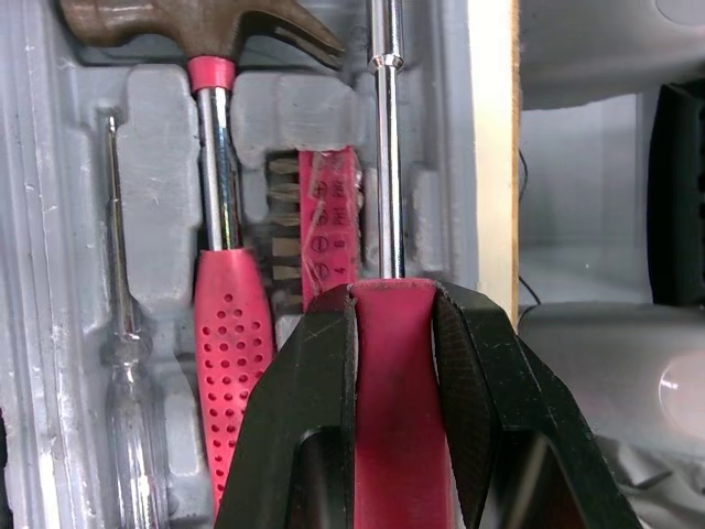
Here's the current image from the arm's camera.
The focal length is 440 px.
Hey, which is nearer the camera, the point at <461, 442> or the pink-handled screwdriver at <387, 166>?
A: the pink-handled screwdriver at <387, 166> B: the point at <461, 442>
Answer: B: the point at <461, 442>
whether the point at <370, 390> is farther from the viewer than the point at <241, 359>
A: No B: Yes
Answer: A: No
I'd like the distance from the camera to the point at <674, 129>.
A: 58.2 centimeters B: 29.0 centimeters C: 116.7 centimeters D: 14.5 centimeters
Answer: B: 29.0 centimeters
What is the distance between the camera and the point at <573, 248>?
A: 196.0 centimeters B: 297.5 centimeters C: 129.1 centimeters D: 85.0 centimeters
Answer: D: 85.0 centimeters
